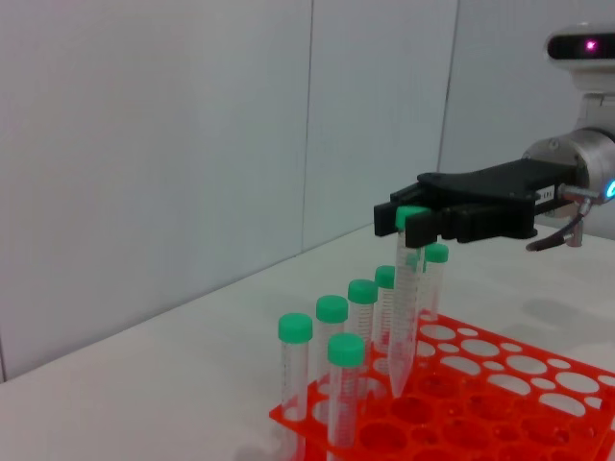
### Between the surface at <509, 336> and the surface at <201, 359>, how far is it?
roughly 30.5 cm

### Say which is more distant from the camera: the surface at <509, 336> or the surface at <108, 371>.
the surface at <509, 336>

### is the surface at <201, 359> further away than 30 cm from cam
yep

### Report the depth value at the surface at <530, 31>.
roughly 87.1 cm

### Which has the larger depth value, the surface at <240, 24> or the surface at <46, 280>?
the surface at <240, 24>

